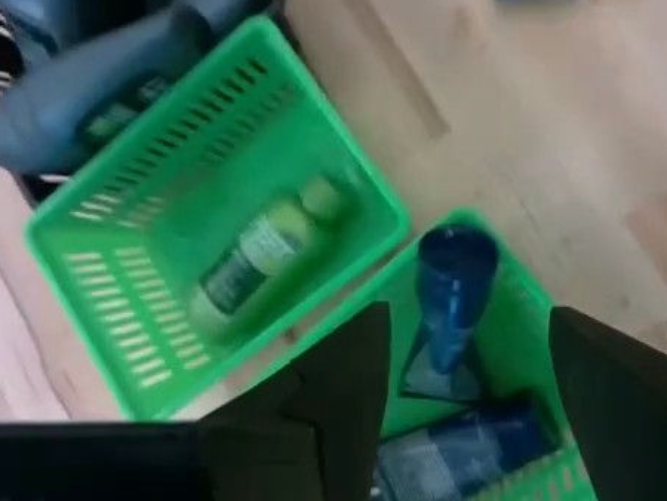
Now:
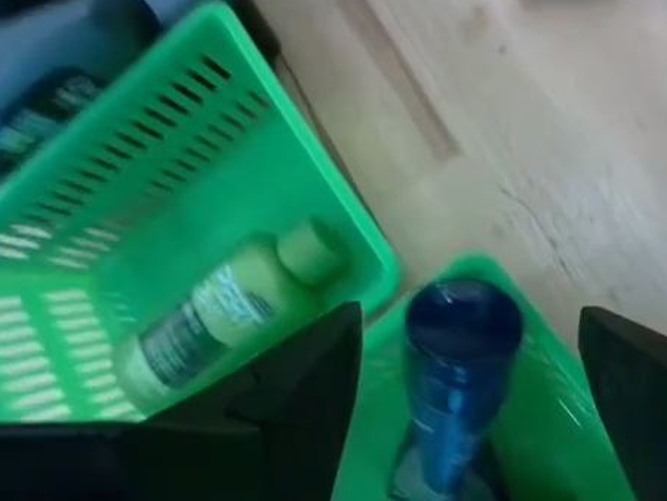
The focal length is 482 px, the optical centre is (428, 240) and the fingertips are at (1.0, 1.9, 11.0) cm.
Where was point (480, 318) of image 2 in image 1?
[469, 248]
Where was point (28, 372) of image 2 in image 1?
[115, 309]
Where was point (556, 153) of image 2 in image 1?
[524, 132]
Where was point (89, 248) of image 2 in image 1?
[146, 211]
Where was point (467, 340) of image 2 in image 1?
[461, 261]
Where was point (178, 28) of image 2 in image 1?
[231, 38]
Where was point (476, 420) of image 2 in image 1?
[467, 318]
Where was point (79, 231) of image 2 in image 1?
[141, 198]
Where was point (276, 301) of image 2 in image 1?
[304, 238]
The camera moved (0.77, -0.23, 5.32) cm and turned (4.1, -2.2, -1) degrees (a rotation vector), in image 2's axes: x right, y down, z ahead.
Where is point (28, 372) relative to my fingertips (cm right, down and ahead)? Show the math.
Same point in image 1: (115, 309)
Lens distortion: small
Corrected for the turn = (115, 309) rotated by (-4.1, 2.2, 1) degrees = (136, 337)
Disparity in x = 136 - 28 = 108 px
Pixels from centre = 136 - 428 = -292 px
Depth = (focal length · move right - pixels from centre · move ahead) / disparity = (482 · 0.77 - (-292) · 5.32) / 108 = (371.14 - (-1553.44)) / 108 = 1924.58 / 108 = 17.8 cm
Right of the camera ≈ -15.0 cm
Down from the camera ≈ 5.0 cm
From the fingertips = (right, down, depth) - fingertips = (-15.0, 5.0, 17.8) - (1.0, 1.9, 11.0) = (-16.0, 3.1, 6.8) cm
If I closed now, would that point be between the fingertips? no
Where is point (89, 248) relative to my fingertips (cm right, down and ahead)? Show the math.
Same point in image 1: (146, 211)
Lens distortion: small
Corrected for the turn = (146, 211) rotated by (-4.1, 2.2, 1) degrees = (171, 241)
Disparity in x = 171 - 89 = 82 px
Pixels from centre = 171 - 428 = -257 px
Depth = (focal length · move right - pixels from centre · move ahead) / disparity = (482 · 0.77 - (-257) · 5.32) / 82 = (371.14 - (-1367.24)) / 82 = 1738.38 / 82 = 21.2 cm
Right of the camera ≈ -15.1 cm
Down from the camera ≈ 0.4 cm
From the fingertips = (right, down, depth) - fingertips = (-15.1, 0.4, 21.2) - (1.0, 1.9, 11.0) = (-16.1, -1.5, 10.2) cm
If I closed now, would that point be between the fingertips? no
